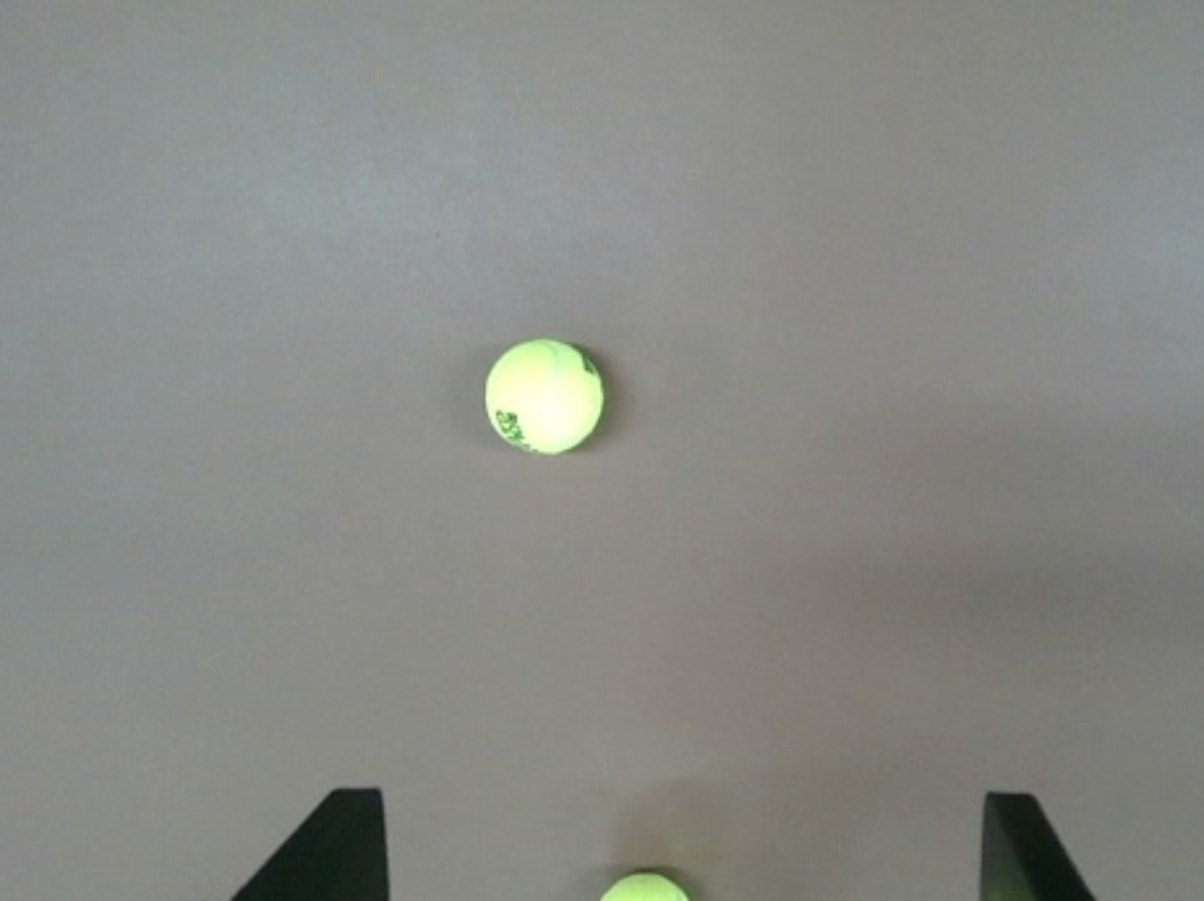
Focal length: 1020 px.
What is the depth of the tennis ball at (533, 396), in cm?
58.5
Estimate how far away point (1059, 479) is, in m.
0.651
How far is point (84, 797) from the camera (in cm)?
68.0
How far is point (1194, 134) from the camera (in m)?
0.616
